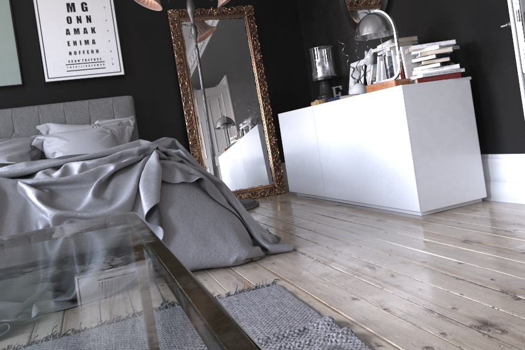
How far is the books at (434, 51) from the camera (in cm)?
377.1
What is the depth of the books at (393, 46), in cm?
420.6
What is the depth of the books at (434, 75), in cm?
373.5
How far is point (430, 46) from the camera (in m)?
3.75
